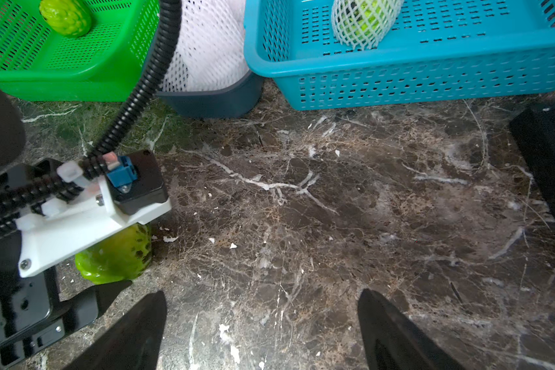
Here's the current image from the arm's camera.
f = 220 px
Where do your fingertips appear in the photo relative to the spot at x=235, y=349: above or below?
above

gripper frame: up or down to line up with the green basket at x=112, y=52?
up

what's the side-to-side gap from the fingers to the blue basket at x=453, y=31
right by 0.251 m

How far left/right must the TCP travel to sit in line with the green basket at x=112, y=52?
left by 0.182 m

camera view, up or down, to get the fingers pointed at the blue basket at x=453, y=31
up

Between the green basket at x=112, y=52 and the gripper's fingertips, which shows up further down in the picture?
the gripper's fingertips

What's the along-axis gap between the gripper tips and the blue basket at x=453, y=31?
roughly 0.273 m

